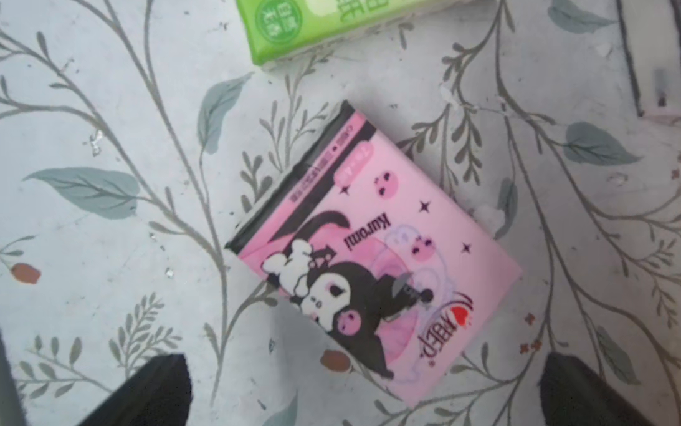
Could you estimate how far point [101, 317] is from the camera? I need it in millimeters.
149 mm
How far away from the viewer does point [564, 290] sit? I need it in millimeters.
159 mm
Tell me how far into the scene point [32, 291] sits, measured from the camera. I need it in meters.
0.146 m
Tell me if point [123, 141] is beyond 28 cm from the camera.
No
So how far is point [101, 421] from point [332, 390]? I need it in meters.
0.090 m
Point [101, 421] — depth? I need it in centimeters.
8.2 cm
